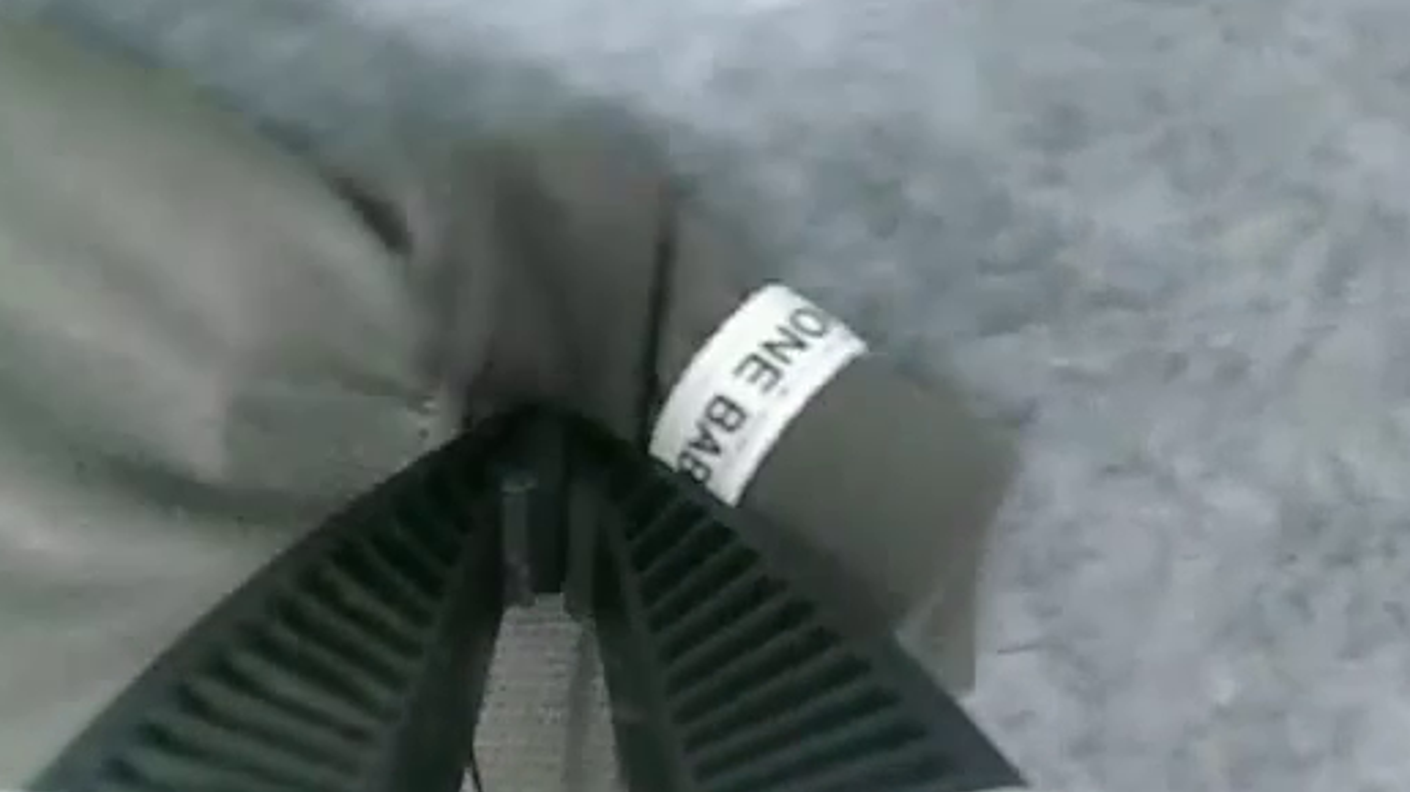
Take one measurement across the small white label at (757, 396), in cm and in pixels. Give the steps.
Actual size ≈ 1.1 cm
Endpoints: (700, 347), (789, 423)
Apparent size = √((789 − 700)² + (423 − 347)²) = 117 px
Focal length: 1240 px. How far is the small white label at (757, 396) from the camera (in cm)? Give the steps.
Distance = focal length × actual size / apparent size = 1240 × 1.1 / 117 = 11.7 cm
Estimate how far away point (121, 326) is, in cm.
12.0
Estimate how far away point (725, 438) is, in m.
0.120
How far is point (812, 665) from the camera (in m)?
0.094
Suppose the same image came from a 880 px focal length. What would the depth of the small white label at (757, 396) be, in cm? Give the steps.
Distance = focal length × actual size / apparent size = 880 × 1.1 / 117 = 8.3 cm
